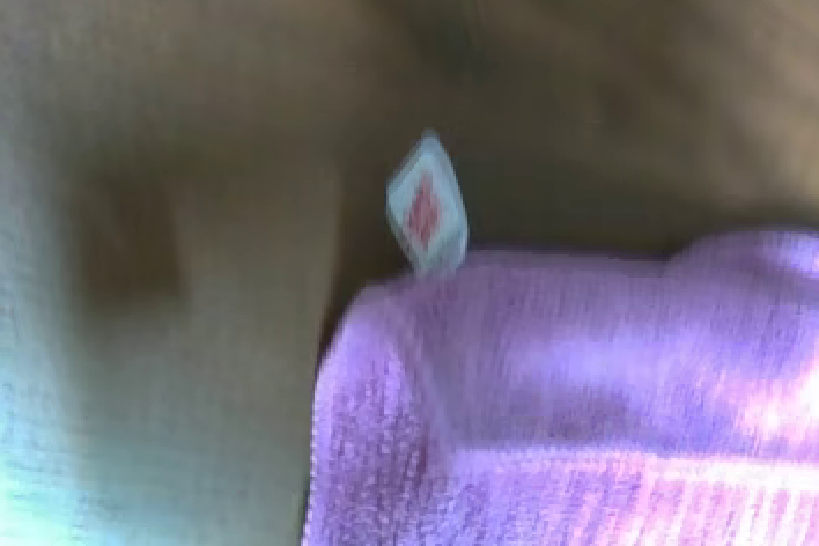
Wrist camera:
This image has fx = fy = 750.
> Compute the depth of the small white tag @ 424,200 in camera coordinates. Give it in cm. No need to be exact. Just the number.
15
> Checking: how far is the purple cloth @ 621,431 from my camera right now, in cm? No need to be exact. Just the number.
16
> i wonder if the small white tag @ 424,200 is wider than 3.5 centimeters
no
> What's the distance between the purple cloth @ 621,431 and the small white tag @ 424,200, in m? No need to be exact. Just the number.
0.06
